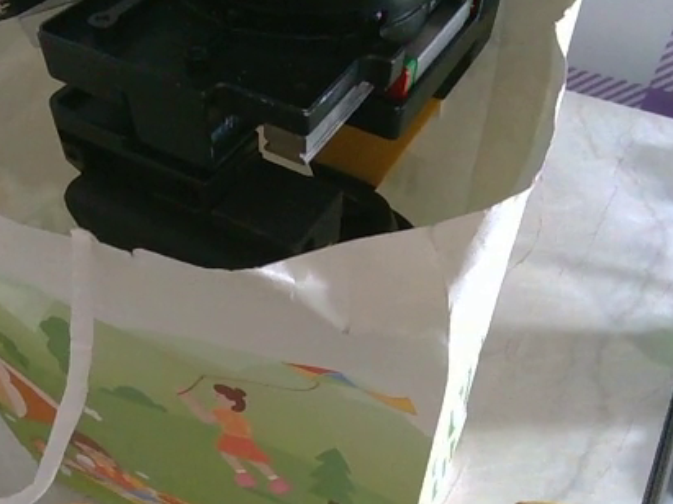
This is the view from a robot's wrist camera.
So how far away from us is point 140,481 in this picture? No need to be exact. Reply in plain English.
Its depth is about 26 cm.

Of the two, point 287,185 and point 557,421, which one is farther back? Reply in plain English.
Point 557,421 is further.

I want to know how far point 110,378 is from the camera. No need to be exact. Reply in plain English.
Close to 18 cm.

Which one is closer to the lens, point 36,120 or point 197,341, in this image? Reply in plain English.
The nearer one is point 197,341.

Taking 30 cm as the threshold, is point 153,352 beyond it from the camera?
no

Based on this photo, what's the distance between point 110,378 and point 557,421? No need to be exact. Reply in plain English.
Looks like 29 cm.

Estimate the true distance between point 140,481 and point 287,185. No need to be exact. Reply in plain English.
approx 18 cm

